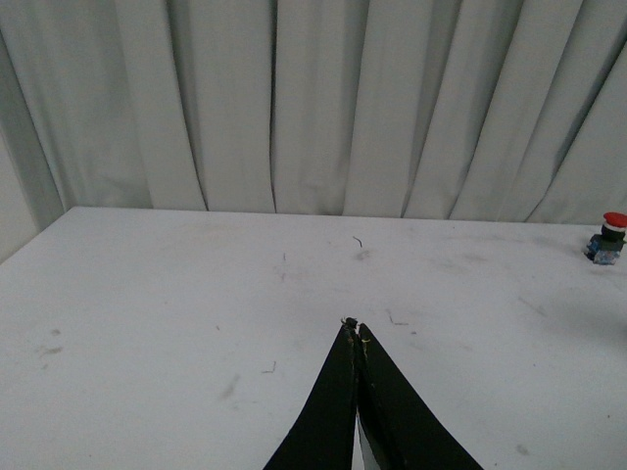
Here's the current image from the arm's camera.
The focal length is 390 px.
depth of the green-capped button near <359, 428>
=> not in this picture
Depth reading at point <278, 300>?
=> around 50.8 cm
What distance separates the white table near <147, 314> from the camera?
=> around 47.5 cm
